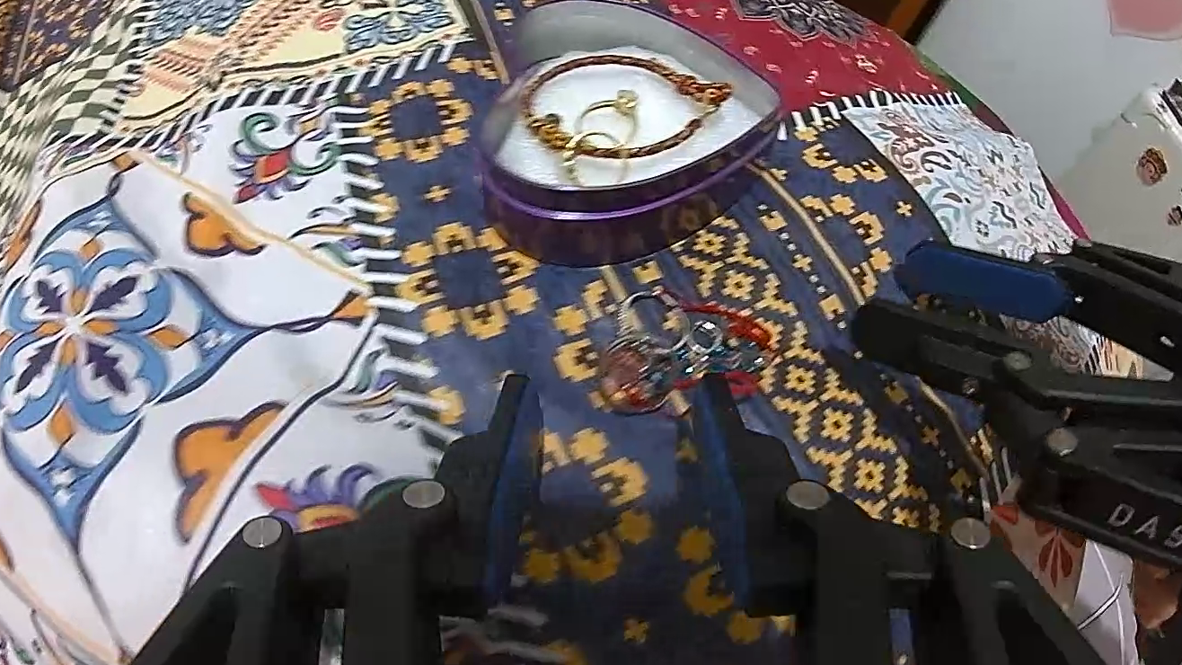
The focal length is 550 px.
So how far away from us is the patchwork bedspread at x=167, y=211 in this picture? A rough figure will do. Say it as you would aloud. Six inches
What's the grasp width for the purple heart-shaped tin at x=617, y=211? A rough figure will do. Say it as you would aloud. Three inches
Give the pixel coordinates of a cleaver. No cleaver in this image
